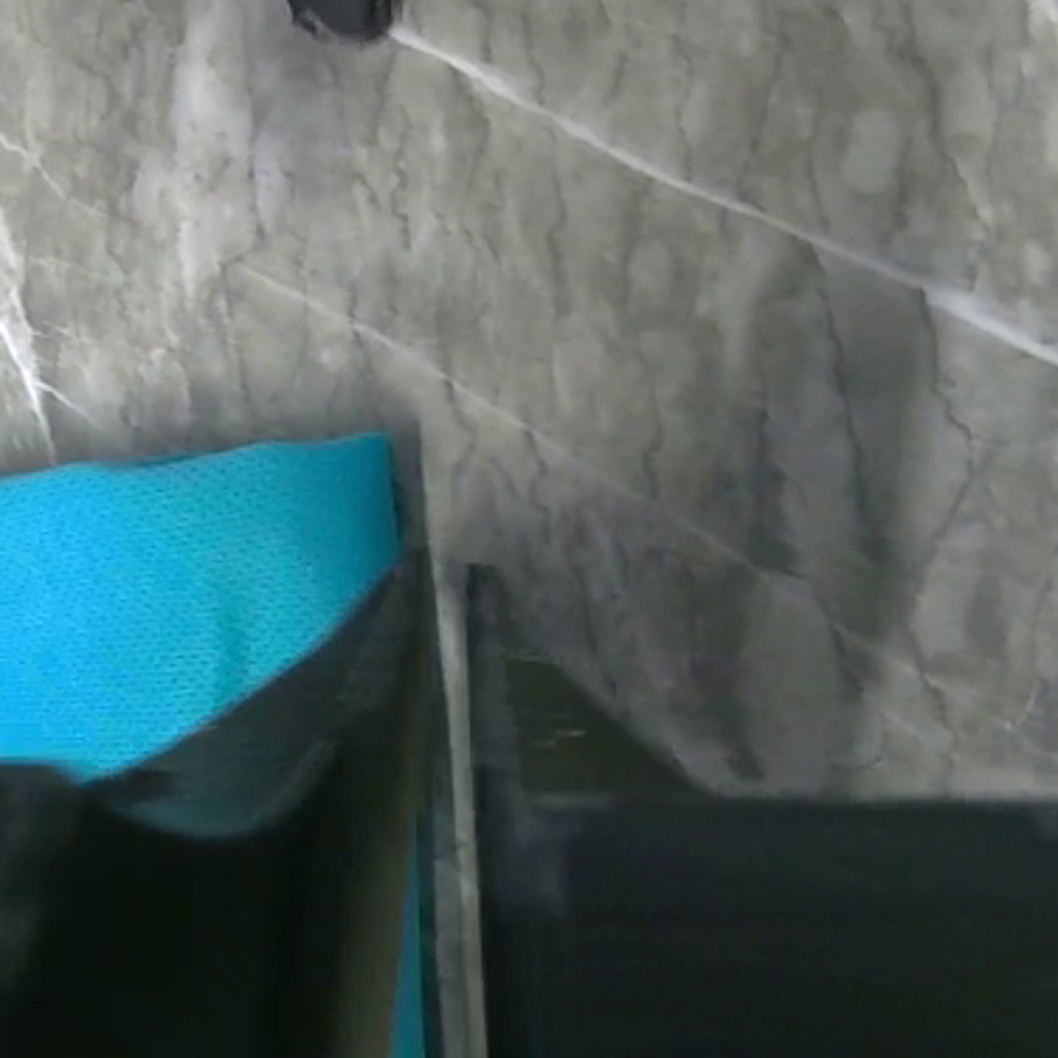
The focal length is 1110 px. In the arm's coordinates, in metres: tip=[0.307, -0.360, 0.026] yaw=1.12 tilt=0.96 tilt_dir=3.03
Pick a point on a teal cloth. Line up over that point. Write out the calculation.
Teal cloth: pixel (63, 617)
Spot straight below the gripper: (482, 580)
Gap right in the image ≈ -0.060 m
Gap up in the image ≈ -0.008 m
Image right, in the arm's axes = (cos(yaw), sin(yaw)) = (cos(1.12), sin(1.12)) = (0.436, 0.900)
Image up, in the arm's axes = (-sin(yaw), cos(yaw)) = (-0.900, 0.436)
Move = gap right × image right + gap up × image up = -0.060 × (0.436, 0.900) + (-0.008) × (-0.900, 0.436) = (-0.019, -0.057) m
Goal = tip + move = (0.307, -0.360) + (-0.019, -0.057) = (0.288, -0.417) m
Distance to move = √((-0.019)² + (-0.057)²) = 0.060 m
Lined up before moving (within 0.02 m)? 0.060 ≥ 0.02, so no
